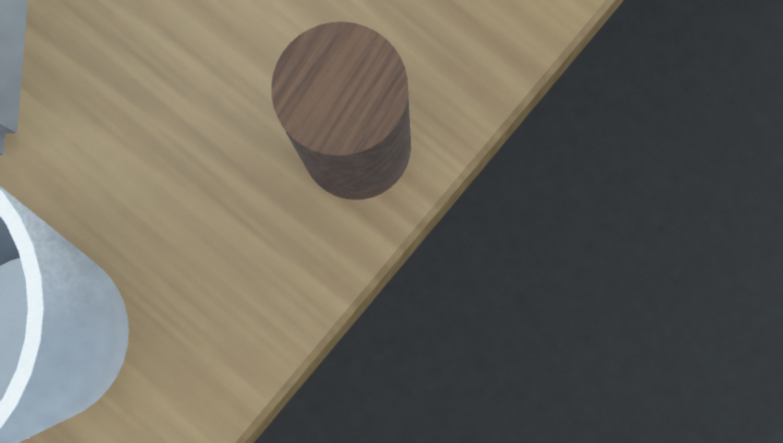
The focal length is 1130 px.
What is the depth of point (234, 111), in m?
0.335
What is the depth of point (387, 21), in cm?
33.7
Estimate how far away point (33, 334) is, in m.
0.220
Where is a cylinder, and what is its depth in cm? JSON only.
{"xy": [345, 108], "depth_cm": 26.5}
